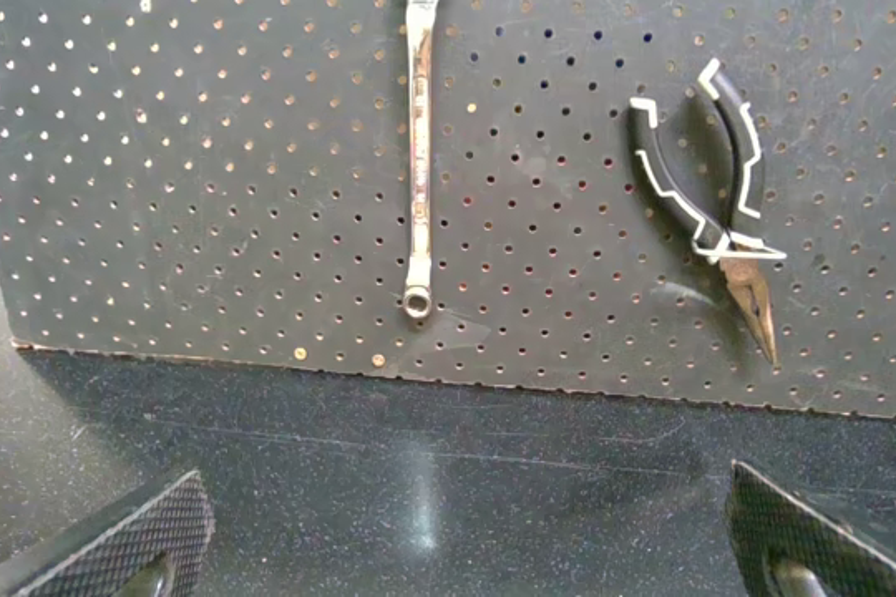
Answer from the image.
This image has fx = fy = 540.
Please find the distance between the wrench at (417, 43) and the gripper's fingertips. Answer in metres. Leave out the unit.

0.252

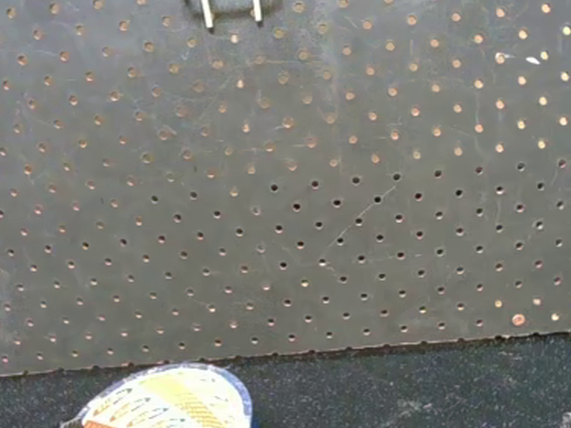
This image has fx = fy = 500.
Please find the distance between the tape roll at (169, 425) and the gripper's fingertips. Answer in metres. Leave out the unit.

0.222

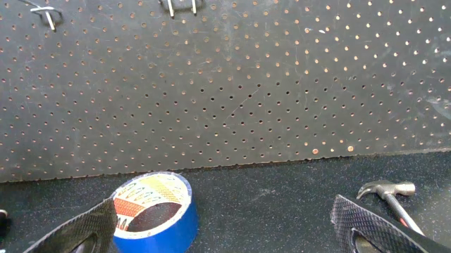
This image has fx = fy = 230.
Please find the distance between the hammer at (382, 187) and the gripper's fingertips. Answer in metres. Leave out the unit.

0.258

